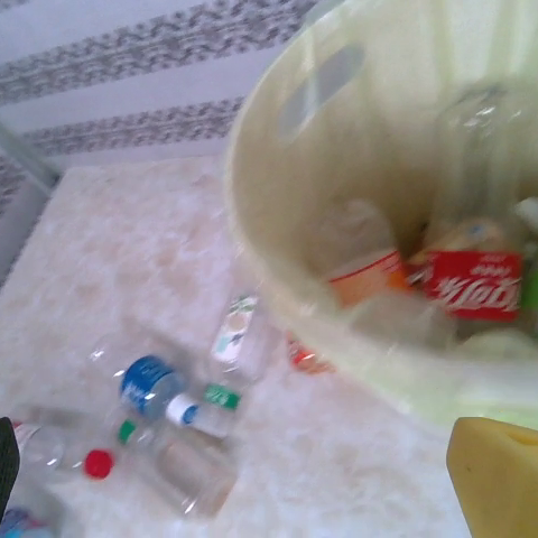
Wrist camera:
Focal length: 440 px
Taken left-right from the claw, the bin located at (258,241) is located 14 mm to the right.
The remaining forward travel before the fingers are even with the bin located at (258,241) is 139 mm.
